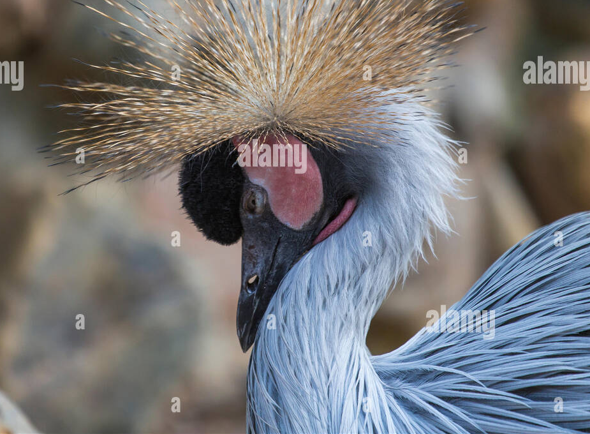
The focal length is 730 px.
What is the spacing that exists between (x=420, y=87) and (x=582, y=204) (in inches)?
109

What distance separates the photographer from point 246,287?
3.85 feet

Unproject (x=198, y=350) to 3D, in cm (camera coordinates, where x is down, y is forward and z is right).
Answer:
(54, 297, -39)

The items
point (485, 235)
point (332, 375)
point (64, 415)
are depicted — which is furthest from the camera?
point (485, 235)

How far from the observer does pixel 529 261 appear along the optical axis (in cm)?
128

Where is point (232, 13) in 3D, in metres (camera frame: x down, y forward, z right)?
(-0.32, 1.15, -0.10)

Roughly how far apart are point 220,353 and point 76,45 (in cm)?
140

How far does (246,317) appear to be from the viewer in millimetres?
1171

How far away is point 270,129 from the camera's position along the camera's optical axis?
1.13m

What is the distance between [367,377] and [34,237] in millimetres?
1994

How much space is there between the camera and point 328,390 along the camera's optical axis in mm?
1075

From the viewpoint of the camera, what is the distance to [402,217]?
1.11 metres

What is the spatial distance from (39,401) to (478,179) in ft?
7.36

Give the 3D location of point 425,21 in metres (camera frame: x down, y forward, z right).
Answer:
(-0.31, 1.16, 0.21)

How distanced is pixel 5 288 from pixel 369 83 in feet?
6.80

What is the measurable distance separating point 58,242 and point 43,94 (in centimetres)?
66

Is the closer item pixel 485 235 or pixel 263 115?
pixel 263 115

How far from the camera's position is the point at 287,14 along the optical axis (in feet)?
3.70

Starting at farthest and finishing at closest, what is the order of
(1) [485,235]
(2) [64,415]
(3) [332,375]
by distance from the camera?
(1) [485,235]
(2) [64,415]
(3) [332,375]

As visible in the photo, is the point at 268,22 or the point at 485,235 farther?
the point at 485,235

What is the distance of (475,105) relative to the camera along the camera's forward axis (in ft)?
11.5

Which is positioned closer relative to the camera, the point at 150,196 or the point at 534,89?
the point at 150,196

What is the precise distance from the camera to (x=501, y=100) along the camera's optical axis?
12.0 feet
